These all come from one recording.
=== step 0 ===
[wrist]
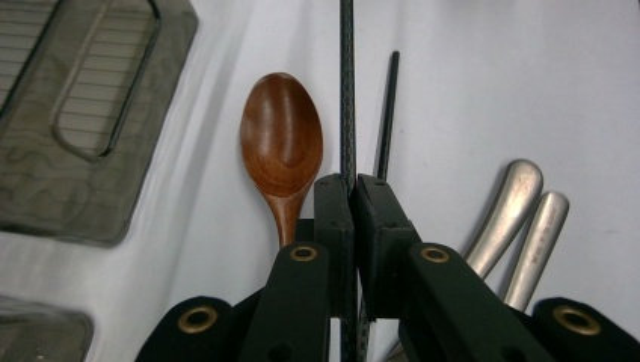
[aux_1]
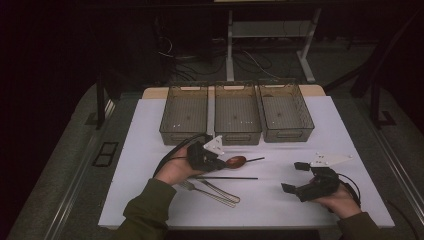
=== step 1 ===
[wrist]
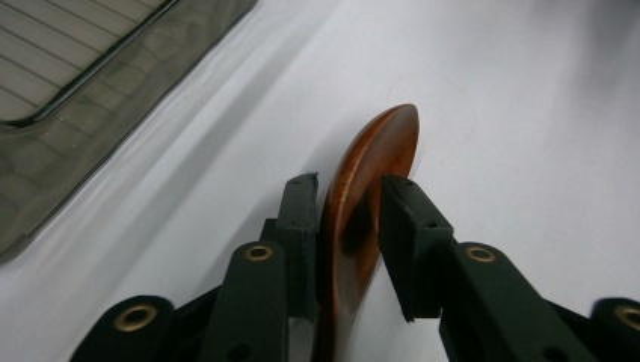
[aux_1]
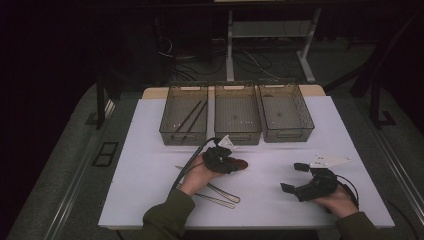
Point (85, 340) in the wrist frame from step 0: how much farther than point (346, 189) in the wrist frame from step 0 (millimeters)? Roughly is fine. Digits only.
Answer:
48
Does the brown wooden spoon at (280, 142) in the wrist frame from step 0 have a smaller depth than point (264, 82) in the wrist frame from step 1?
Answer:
No
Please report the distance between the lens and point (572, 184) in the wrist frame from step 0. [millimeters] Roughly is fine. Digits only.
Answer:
160
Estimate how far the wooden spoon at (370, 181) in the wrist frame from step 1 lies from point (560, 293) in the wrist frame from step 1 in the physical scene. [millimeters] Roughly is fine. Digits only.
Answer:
84
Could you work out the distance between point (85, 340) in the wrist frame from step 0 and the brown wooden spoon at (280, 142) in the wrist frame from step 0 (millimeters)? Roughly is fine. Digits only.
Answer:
127
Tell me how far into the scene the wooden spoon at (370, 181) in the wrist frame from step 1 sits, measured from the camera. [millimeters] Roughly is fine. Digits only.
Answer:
91
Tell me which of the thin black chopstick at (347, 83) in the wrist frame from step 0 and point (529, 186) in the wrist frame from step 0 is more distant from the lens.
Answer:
point (529, 186) in the wrist frame from step 0
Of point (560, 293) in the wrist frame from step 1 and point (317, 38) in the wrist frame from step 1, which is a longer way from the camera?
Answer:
point (317, 38) in the wrist frame from step 1
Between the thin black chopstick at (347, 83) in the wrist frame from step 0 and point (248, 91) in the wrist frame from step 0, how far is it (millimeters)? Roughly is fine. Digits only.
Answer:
92
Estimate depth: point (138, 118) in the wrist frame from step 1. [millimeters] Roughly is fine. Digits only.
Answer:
118
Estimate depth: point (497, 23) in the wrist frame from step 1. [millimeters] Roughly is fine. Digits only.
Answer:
168
